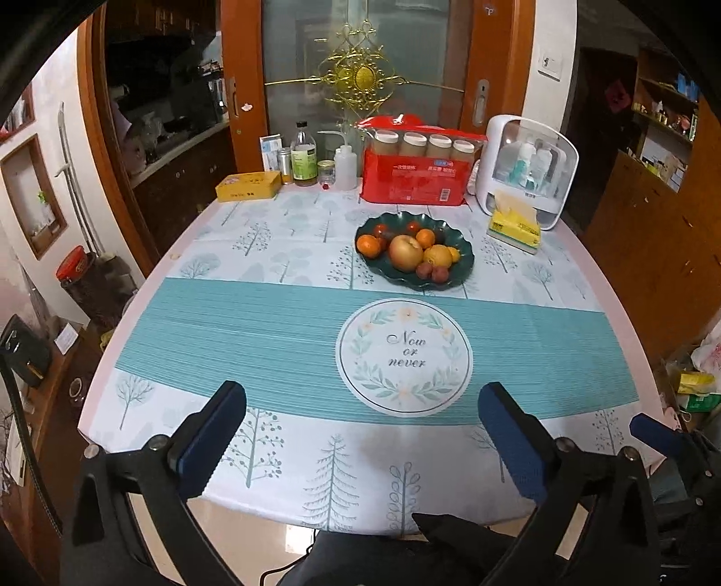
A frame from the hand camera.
Between point <313, 261> and point <157, 356>, what's the distance (millimetres)?
Answer:
around 339 mm
Between the yellow box at <248, 187> and the dark green scalloped fruit plate at <464, 266>, what's the distance (millimetres)?
Answer:
around 599 mm
Between the yellow tissue pack at <514, 228> and the large apple at <406, 253>, what's the distance (millimetres)?
Answer:
around 316 mm
Between point <404, 388> and point <212, 281>, what's the distance (millimetres)?
Answer:
around 399 mm
Between point <270, 311> and point <211, 322>, what's the distance (millimetres)?
Answer:
around 105 mm
How far into the scene is the large apple at <406, 253>, counting from the camera (millimetres)?
Answer:
around 464 mm
